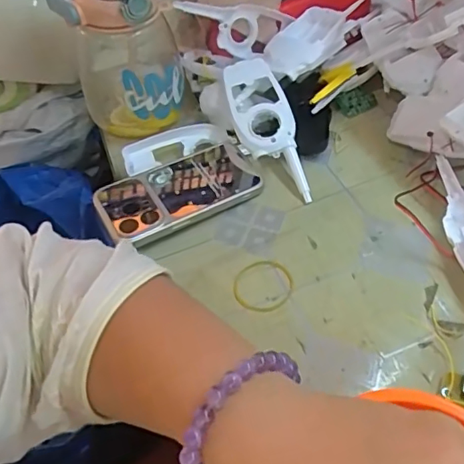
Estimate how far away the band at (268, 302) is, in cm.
42.8
